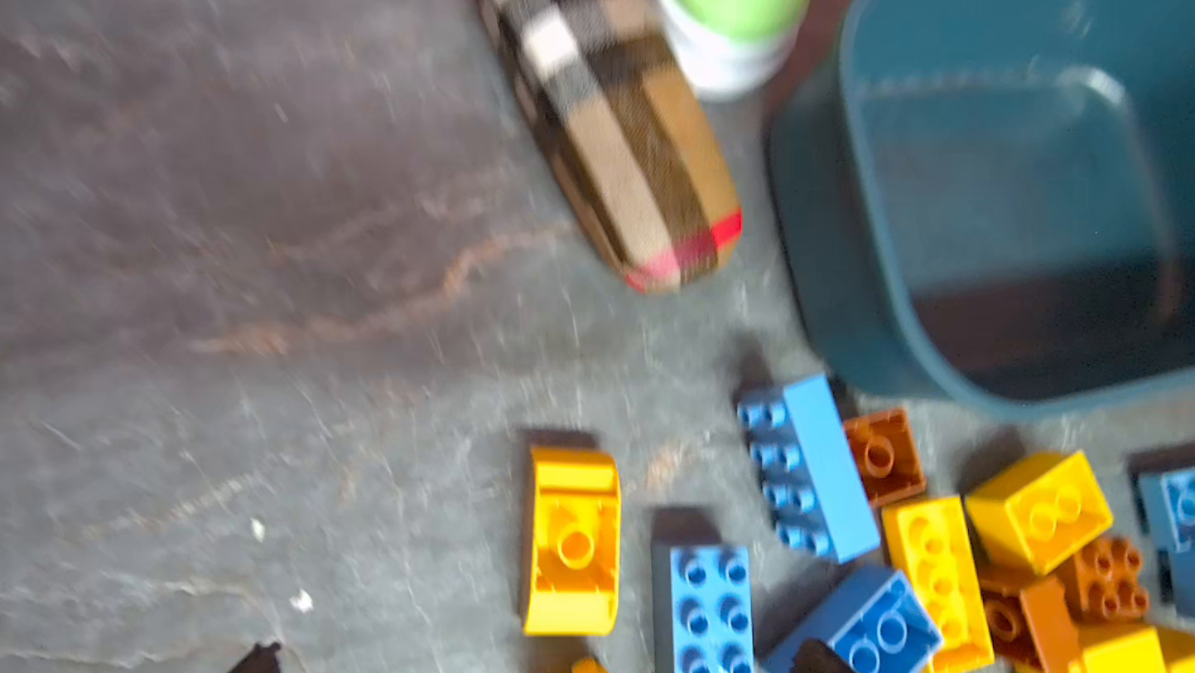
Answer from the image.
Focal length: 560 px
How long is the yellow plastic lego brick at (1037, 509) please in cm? 5.6 centimetres
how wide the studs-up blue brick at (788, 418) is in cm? 3.6 centimetres
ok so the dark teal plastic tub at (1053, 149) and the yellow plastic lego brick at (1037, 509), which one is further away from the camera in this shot the dark teal plastic tub
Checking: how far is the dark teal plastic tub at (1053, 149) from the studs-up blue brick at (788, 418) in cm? 22.4 centimetres
